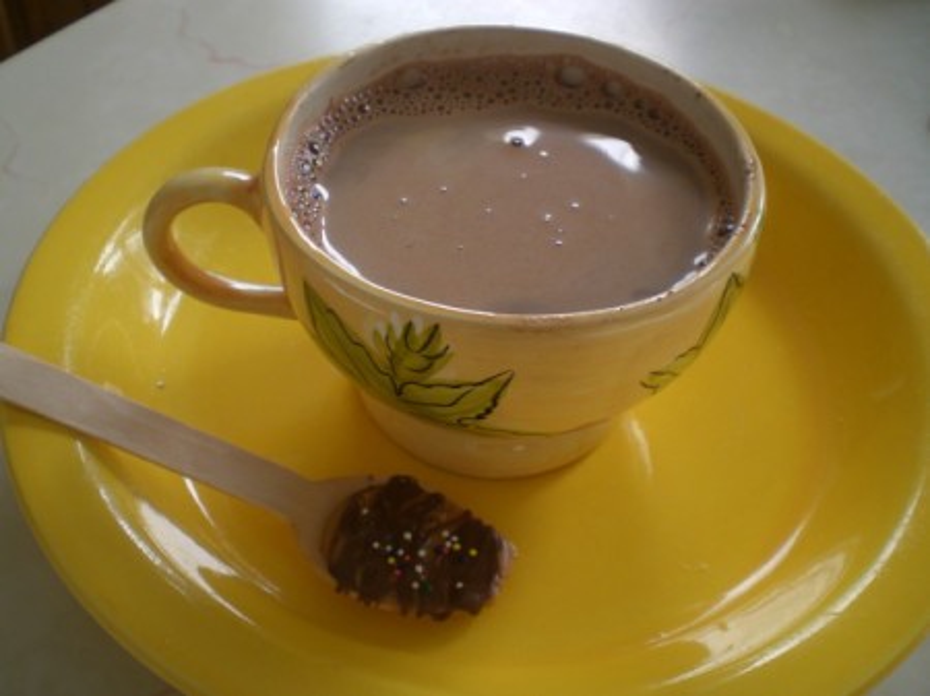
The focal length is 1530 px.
Lengthwise, the hot chocolate @ (511,184) comes in at around 0.089 m.
The span of the cup rim @ (528,319) along its longest direction is 0.089 m.
Edge to edge, the cup handle @ (182,265) spans 0.029 m.
The cream colored cup @ (455,350) is approximately 0.102 m in width.
Of the cup rim @ (528,319) and the hot chocolate @ (511,184), the more remote from the camera is the hot chocolate.
From the lens, the cup handle @ (182,265) is about 0.298 m away.
